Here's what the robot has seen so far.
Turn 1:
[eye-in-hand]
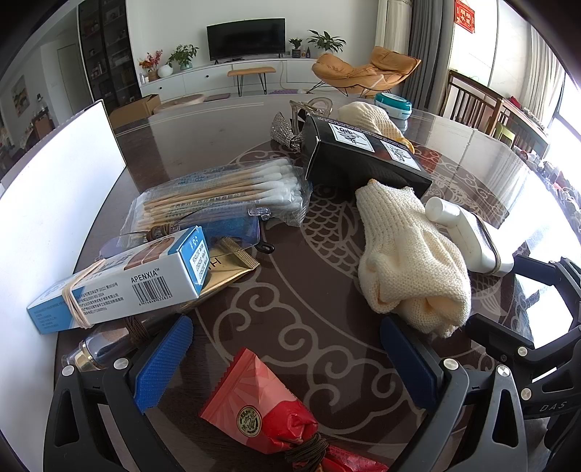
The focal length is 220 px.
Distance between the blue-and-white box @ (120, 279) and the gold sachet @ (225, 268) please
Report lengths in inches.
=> Estimated: 2.5 inches.
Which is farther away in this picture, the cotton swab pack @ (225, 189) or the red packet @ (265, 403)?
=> the cotton swab pack
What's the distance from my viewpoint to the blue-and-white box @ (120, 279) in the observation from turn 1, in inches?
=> I'd say 3.0 inches.
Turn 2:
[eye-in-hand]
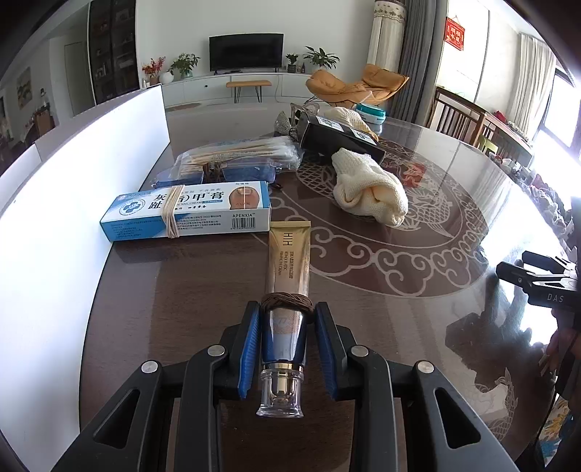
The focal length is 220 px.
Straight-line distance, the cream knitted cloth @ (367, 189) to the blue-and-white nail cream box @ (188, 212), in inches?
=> approx 5.5 inches
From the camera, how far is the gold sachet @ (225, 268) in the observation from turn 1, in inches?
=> I'd say 5.0 inches.
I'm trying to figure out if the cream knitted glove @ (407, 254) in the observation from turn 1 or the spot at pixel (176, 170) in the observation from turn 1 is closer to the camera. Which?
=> That's the cream knitted glove @ (407, 254) in the observation from turn 1.
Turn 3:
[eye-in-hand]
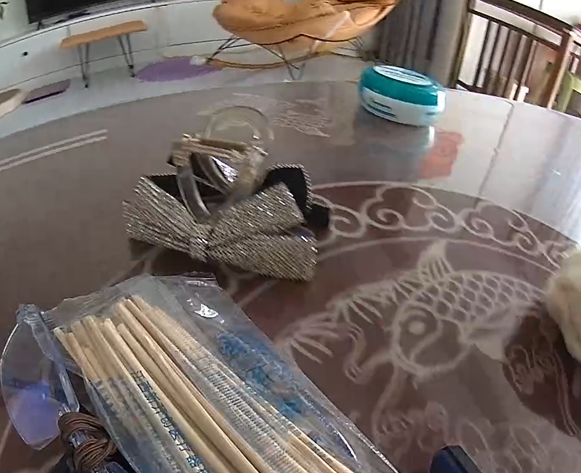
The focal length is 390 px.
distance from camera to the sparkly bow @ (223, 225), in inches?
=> It's 5.9 inches away.
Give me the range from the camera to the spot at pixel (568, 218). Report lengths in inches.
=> Close to 9.7 inches.
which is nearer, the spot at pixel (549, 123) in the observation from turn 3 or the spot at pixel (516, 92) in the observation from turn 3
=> Pretty sure it's the spot at pixel (549, 123) in the observation from turn 3.
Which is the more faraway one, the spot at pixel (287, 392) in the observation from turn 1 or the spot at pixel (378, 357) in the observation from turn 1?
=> I'd go with the spot at pixel (378, 357) in the observation from turn 1.
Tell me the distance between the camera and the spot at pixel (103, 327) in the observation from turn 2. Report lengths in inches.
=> Looks like 4.3 inches.
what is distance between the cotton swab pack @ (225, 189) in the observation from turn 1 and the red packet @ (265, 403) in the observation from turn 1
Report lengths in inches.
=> The distance is about 5.0 inches.
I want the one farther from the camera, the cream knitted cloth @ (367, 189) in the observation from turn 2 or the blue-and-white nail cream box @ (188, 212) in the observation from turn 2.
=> Farther: the cream knitted cloth
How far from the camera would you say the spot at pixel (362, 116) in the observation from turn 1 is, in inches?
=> 7.9 inches, roughly.
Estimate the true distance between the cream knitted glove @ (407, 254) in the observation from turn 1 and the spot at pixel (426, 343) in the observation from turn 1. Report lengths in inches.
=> I get 1.6 inches.
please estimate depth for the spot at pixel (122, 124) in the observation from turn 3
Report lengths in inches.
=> Somewhere near 11.4 inches.
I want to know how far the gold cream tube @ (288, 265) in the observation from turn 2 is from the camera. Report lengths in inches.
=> About 5.0 inches from the camera.
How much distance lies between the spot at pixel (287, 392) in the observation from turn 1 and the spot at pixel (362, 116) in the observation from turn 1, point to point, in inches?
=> They're about 9.9 inches apart.
